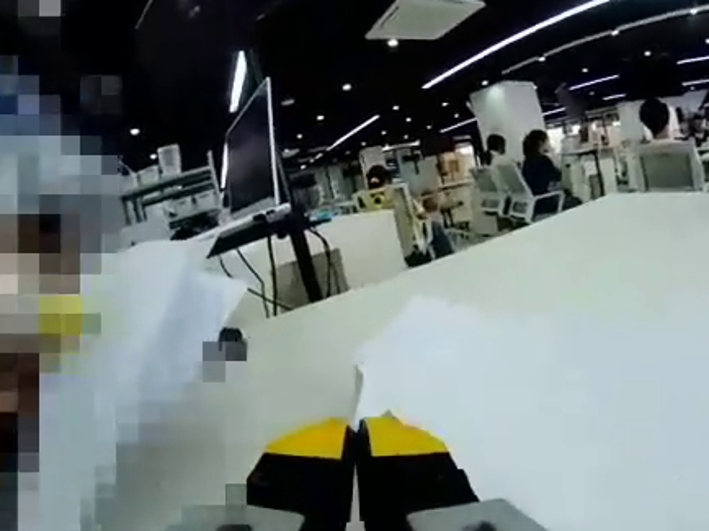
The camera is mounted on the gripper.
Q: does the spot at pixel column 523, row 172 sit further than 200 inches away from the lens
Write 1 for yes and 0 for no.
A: 0
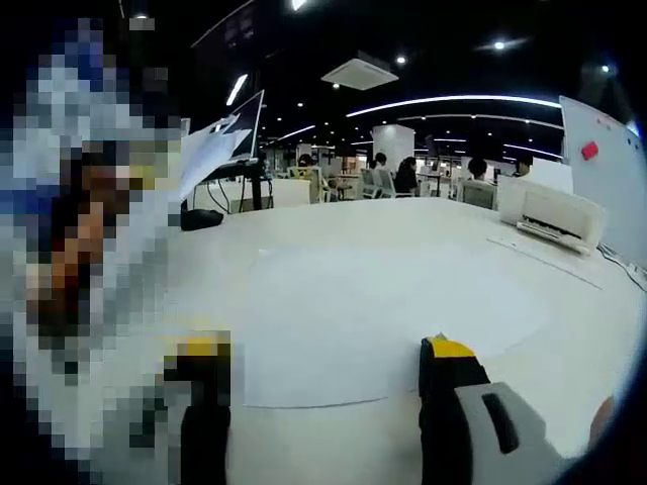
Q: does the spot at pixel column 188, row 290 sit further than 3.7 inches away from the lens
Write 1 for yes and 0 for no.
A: 1
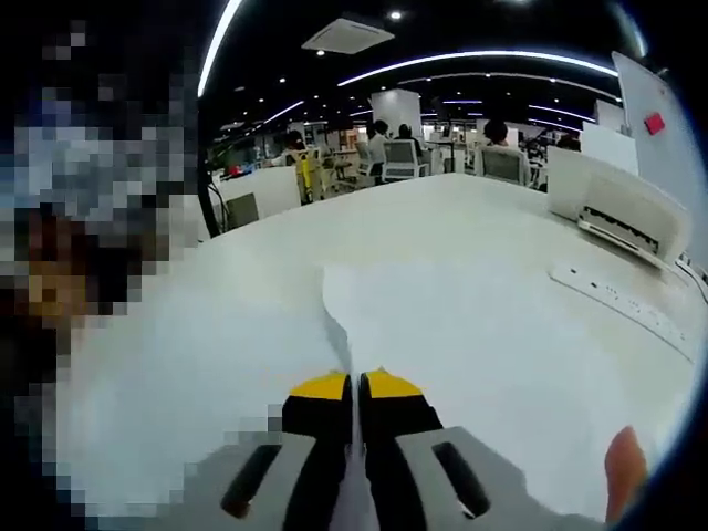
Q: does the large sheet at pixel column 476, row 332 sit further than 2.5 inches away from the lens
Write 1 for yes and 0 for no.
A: 1
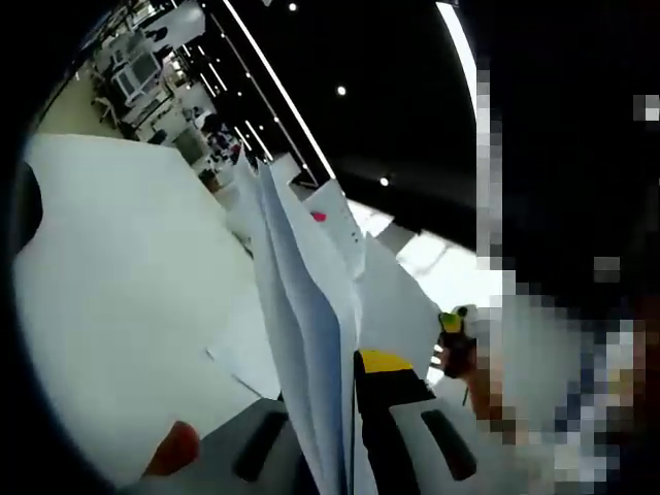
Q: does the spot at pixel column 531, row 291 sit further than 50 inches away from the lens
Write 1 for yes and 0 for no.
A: 1
